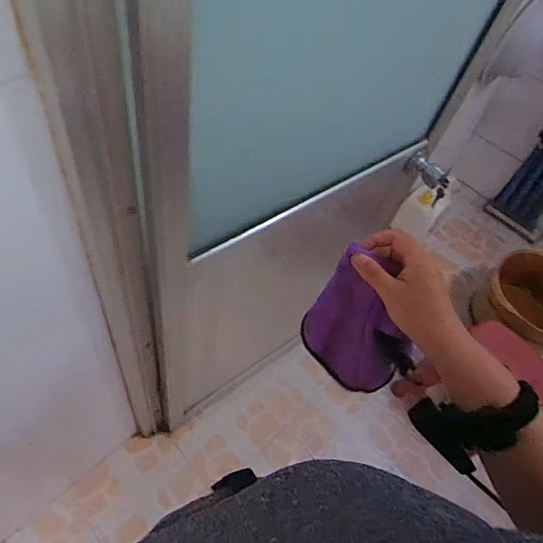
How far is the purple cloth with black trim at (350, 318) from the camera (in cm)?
51.6
